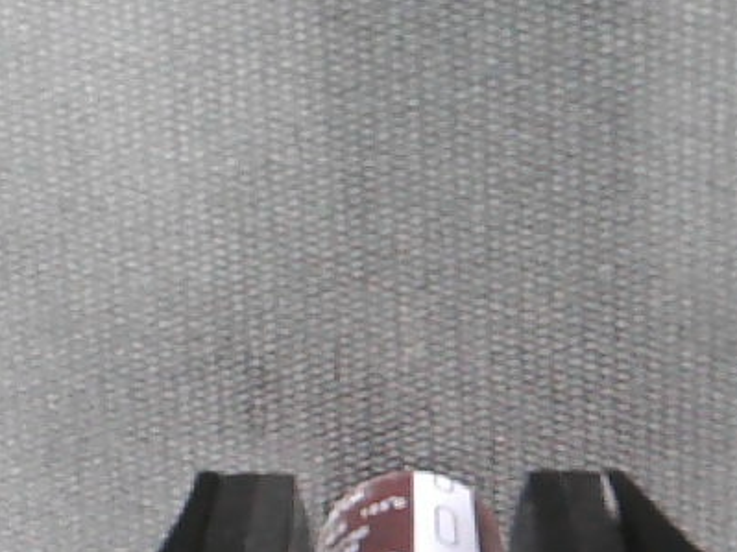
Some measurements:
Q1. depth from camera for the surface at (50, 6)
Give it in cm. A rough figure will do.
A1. Maybe 15 centimetres.

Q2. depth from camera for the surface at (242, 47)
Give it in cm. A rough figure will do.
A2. Maybe 15 centimetres.

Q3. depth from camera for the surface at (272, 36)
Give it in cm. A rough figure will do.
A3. Maybe 15 centimetres.

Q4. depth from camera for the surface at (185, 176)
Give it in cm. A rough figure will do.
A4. Maybe 15 centimetres.

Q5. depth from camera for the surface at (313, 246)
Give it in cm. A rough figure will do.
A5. Maybe 15 centimetres.

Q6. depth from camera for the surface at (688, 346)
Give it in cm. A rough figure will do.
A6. Maybe 15 centimetres.

